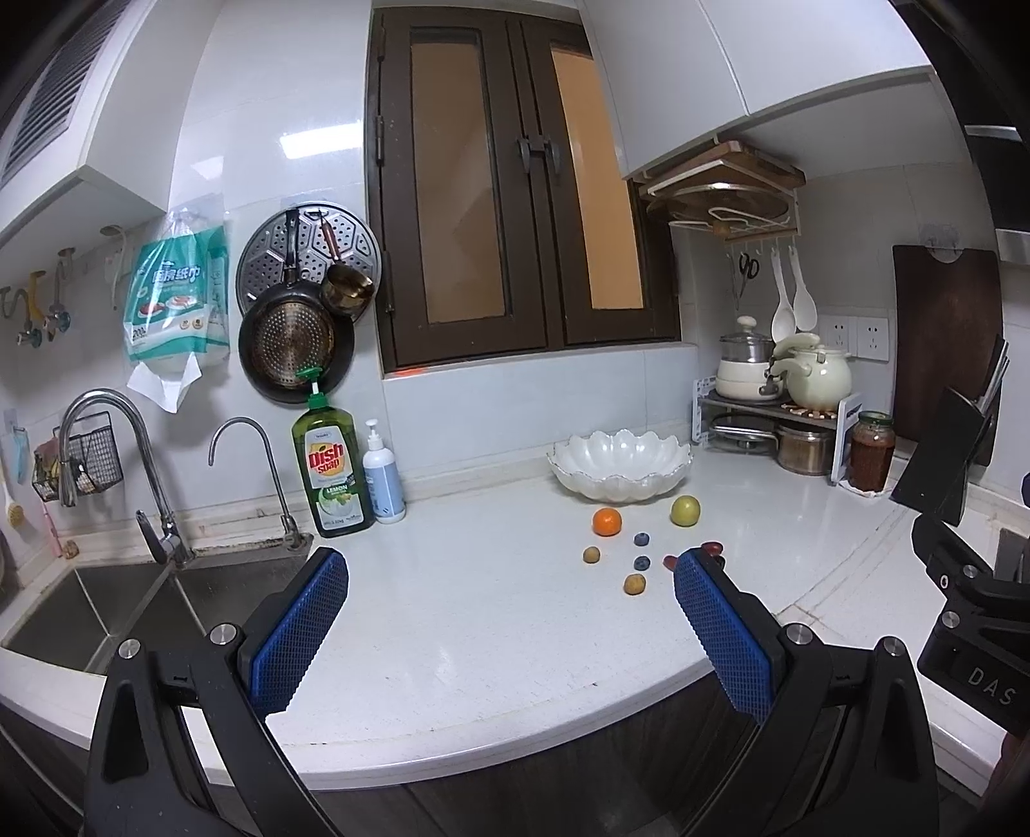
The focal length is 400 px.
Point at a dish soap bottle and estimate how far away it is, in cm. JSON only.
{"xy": [329, 467], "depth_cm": 61.4}
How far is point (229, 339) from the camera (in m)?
0.60
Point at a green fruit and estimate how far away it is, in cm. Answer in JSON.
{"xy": [685, 511], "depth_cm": 55.8}
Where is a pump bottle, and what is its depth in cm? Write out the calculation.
Location: (383, 472)
Edge pixels: (369, 419), (392, 522)
Span in pixels = √((392 − 369)² + (522 − 419)²) = 106 px
Actual span ≈ 18.9 cm
Depth = focal length × actual span ÷ span in pixels = 400 × 18.9 ÷ 106 = 71.3 cm
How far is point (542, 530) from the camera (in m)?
0.62
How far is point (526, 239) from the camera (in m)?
0.81
